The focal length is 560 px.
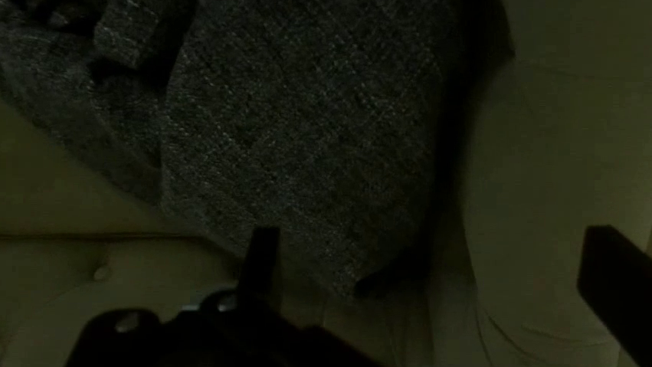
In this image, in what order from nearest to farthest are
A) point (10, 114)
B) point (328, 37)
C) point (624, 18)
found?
point (624, 18), point (328, 37), point (10, 114)

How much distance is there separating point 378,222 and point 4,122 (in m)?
0.380

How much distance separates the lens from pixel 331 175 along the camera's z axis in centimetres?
35.1

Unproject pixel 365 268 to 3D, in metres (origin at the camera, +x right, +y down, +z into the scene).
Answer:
(0.027, 0.059, 0.389)

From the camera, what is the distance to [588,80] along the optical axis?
285 millimetres

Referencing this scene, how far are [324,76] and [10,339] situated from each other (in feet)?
1.317

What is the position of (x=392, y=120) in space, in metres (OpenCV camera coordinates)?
(0.040, -0.037, 0.333)

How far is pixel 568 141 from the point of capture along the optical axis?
0.300m

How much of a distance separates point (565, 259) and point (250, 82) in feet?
0.695

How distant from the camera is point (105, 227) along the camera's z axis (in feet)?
1.935

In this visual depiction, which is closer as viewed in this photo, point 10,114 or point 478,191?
point 478,191

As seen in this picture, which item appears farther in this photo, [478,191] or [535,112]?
[478,191]

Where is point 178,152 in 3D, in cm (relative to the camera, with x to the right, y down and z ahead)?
(-9.8, -2.1, 37.4)

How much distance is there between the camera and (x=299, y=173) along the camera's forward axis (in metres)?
0.353

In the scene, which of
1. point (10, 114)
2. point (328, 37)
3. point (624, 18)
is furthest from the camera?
point (10, 114)

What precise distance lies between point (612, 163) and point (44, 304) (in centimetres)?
50.8

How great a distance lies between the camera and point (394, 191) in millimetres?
363

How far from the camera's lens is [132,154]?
0.419 metres

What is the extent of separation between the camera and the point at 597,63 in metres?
0.280

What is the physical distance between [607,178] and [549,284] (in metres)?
0.072

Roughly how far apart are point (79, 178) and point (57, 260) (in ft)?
0.309

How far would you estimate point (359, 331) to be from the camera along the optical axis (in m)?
0.494
